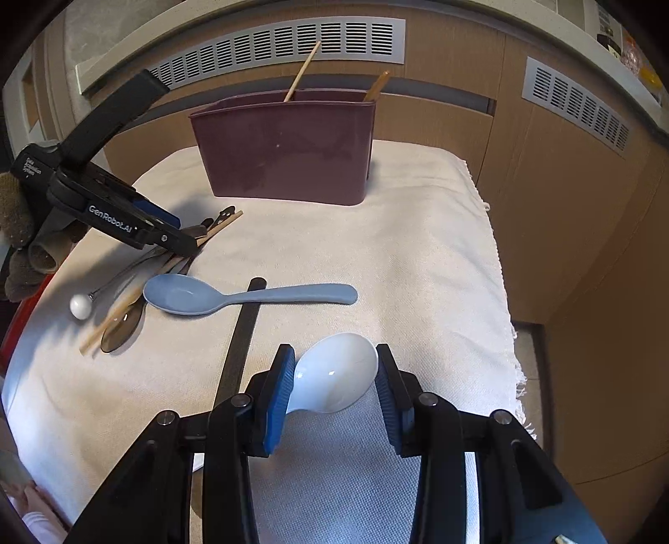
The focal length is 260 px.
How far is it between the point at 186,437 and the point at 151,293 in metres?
0.133

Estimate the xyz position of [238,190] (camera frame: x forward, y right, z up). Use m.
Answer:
(0.255, -0.103, 0.103)

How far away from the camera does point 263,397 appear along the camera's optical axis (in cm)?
8.0

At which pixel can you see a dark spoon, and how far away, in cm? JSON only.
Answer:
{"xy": [119, 331], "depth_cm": 14.8}

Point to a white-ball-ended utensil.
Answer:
(80, 306)

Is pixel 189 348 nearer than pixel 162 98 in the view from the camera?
Yes

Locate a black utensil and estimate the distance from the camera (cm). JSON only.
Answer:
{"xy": [241, 343], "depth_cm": 15.1}

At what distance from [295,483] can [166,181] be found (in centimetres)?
41.4

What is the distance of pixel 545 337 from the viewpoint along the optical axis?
1.944 ft

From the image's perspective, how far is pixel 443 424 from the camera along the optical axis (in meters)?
0.065

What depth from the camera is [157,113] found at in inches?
14.62

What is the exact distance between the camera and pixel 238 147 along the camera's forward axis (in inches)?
8.37

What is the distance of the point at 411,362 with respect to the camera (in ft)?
0.458

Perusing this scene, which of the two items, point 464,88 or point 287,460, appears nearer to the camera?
point 287,460

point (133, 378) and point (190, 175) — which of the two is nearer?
point (133, 378)

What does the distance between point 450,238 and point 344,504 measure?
0.672 ft

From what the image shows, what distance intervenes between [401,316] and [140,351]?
0.187 metres

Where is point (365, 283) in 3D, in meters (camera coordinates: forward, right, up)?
(0.180, 0.023, 0.001)

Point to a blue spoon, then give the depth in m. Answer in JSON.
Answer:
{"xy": [247, 295], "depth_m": 0.173}

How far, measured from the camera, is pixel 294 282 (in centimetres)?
18.4

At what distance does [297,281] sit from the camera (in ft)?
0.604

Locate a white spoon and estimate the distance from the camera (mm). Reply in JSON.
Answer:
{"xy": [337, 379], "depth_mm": 123}
